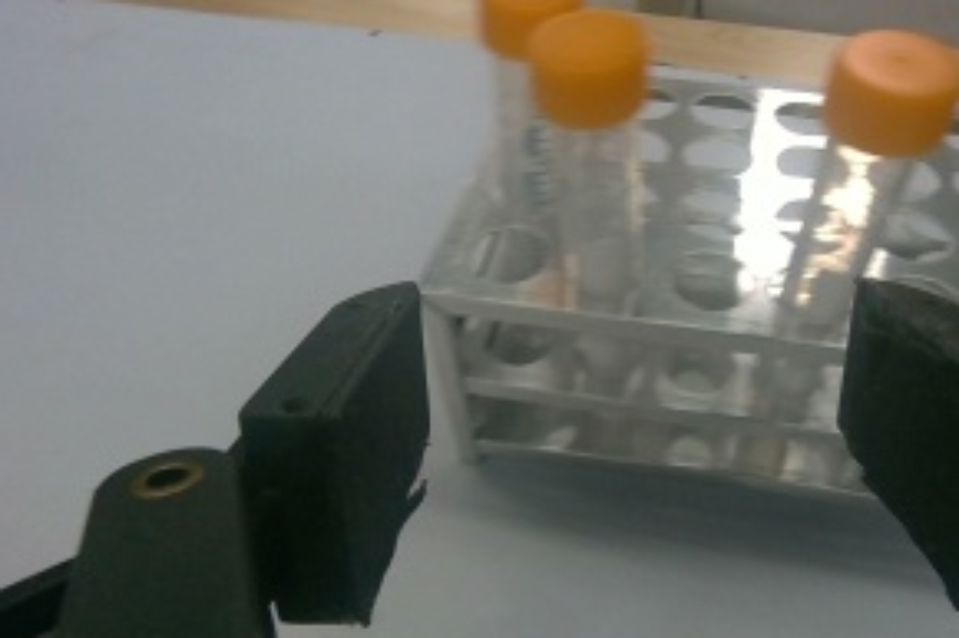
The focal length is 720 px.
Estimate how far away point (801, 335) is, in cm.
15.5
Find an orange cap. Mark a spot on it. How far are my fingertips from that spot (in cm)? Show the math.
Where the fingertips would meet: pixel (641, 382), depth ~ 11.2 cm
Orange cap: pixel (897, 77), depth ~ 10.9 cm
Ahead = object depth - fingertip depth = 10.9 - 11.2 = -0.3 cm
Right of the fingertips ~ 3.9 cm
Down from the fingertips ~ -4.7 cm
Distance = sqrt(ahead**2 + right**2 + down**2) = sqrt((-0.3)**2 + 3.9**2 + (-4.7)**2) = 6.1 cm
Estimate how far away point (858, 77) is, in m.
0.110
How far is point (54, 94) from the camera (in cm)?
35.3
